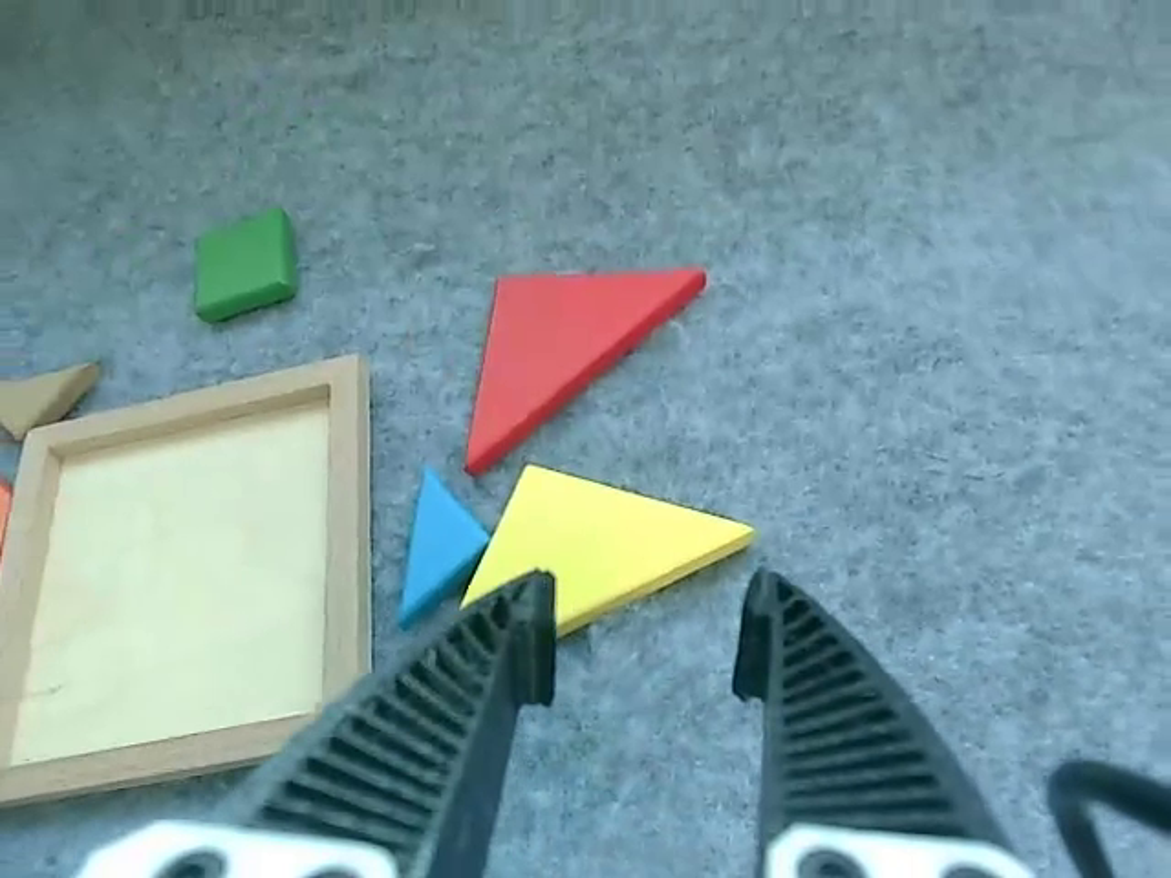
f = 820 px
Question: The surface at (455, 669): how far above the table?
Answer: It's 11.6 centimetres up.

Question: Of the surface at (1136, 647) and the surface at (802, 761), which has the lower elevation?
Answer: The surface at (1136, 647) is lower.

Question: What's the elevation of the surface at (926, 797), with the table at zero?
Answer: It's 12.0 centimetres up.

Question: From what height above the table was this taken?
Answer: The camera is at 21.3 centimetres.

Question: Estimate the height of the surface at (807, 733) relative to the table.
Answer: It's 11.5 centimetres up.

